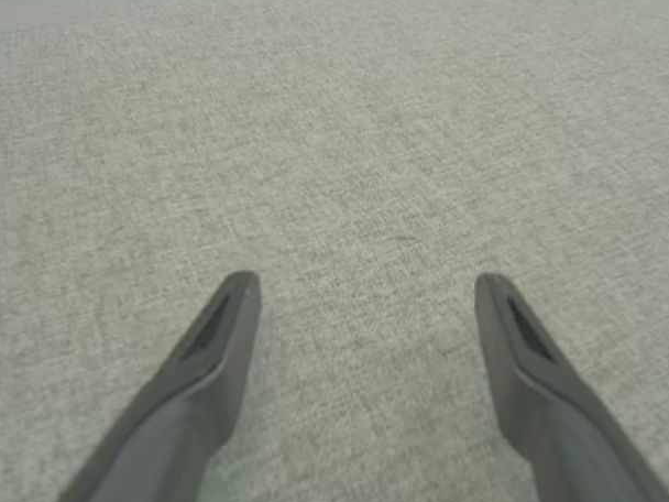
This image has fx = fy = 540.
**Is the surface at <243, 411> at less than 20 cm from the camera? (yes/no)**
Yes

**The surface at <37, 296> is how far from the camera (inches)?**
4.5 in

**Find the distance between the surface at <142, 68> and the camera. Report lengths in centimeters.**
18.7 cm

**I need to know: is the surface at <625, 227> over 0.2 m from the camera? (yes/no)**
No

